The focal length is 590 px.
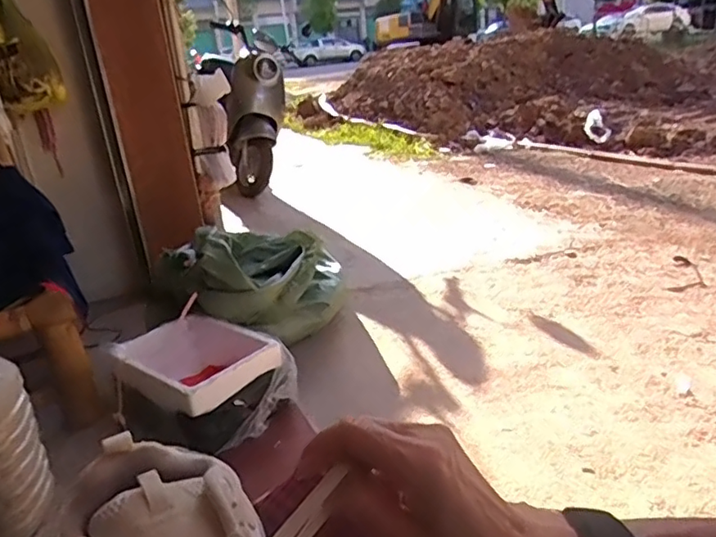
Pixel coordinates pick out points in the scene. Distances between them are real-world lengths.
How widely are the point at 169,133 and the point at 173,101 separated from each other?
106mm

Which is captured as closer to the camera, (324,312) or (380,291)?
(324,312)

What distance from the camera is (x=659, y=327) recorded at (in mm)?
1803

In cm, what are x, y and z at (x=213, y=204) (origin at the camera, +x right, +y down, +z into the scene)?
(-52.6, -23.3, 214.2)

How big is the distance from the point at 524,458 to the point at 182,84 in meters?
1.58

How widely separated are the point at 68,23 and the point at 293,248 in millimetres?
922

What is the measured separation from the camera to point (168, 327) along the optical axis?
1459mm

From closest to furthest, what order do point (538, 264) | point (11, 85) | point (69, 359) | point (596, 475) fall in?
point (596, 475), point (69, 359), point (11, 85), point (538, 264)

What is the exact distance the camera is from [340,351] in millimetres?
1627

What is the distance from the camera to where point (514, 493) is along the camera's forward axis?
3.748 feet

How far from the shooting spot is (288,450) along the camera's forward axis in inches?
48.77

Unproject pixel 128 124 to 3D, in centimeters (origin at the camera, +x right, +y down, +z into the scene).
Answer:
(-72.9, -45.9, 187.5)

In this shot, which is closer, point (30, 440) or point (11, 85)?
point (30, 440)

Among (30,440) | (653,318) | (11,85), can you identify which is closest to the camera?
(30,440)

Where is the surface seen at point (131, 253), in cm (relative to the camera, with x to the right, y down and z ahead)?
(-76.0, -5.1, 197.5)

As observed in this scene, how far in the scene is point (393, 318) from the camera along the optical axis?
1885 mm

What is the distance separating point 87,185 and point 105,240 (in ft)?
0.61

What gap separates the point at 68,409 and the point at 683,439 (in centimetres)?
138.3

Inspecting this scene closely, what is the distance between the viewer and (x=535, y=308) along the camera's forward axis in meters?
1.96

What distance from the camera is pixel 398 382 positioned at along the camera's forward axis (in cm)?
152.8

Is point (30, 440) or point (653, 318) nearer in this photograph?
point (30, 440)

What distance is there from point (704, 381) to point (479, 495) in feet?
4.79

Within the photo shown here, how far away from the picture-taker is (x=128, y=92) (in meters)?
1.85
